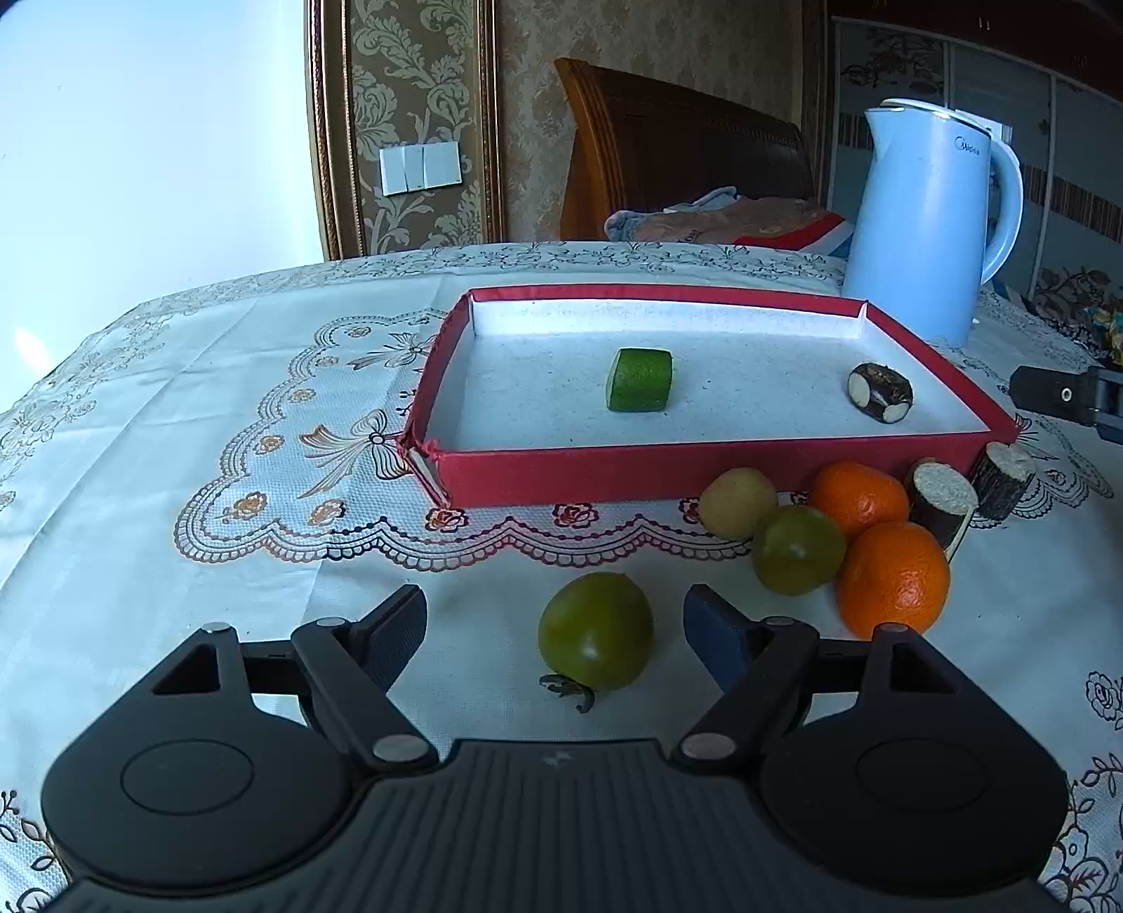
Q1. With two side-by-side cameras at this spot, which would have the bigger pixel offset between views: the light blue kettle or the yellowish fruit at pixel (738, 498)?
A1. the yellowish fruit

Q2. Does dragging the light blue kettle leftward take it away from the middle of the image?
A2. no

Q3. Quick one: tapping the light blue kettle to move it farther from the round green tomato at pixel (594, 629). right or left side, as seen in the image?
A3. left

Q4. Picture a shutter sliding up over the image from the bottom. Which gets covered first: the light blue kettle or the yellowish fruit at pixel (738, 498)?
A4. the yellowish fruit

